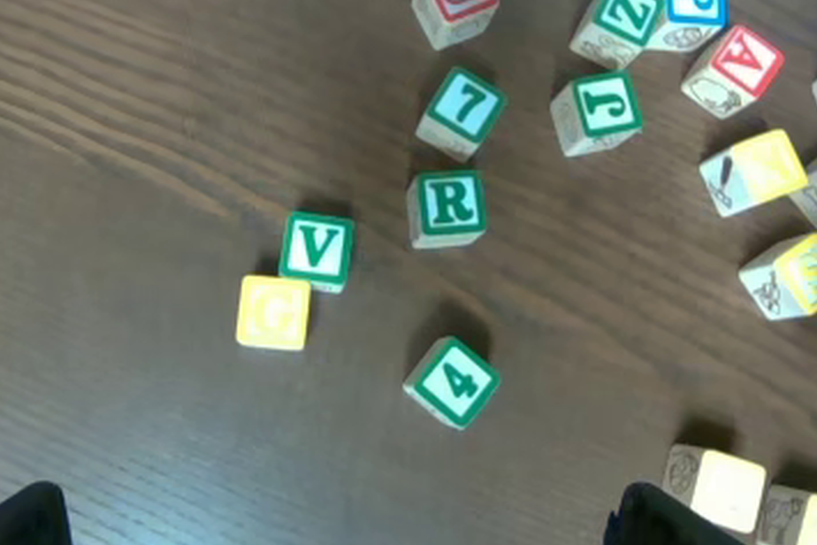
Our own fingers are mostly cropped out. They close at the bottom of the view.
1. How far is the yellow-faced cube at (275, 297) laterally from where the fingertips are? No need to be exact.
26 millimetres left
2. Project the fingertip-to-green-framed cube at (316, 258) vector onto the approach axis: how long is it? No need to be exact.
Approximately 232 millimetres
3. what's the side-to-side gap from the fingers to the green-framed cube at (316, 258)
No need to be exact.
8 millimetres left
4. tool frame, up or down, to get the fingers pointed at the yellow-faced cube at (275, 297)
Down
